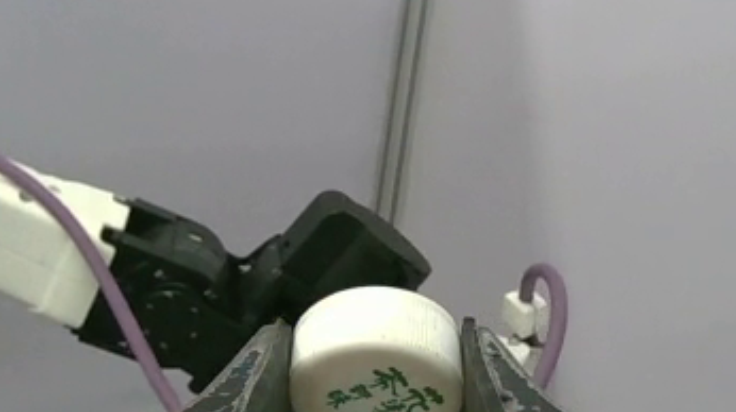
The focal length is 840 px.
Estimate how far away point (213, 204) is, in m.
0.952
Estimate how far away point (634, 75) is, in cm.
82.5
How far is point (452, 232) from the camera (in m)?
1.048
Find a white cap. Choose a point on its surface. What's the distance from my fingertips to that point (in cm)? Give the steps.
Where the fingertips would meet: at (380, 343), depth ≈ 14.9 cm
White cap: at (375, 368), depth ≈ 12.9 cm
Ahead = object depth − fingertip depth = 12.9 − 14.9 = -2.0 cm
Right of the fingertips ≈ 0.0 cm
Down from the fingertips ≈ 0.1 cm
Distance = √(ahead² + right² + down²) = √((-2.0)² + 0.0² + 0.1²) = 2.0 cm
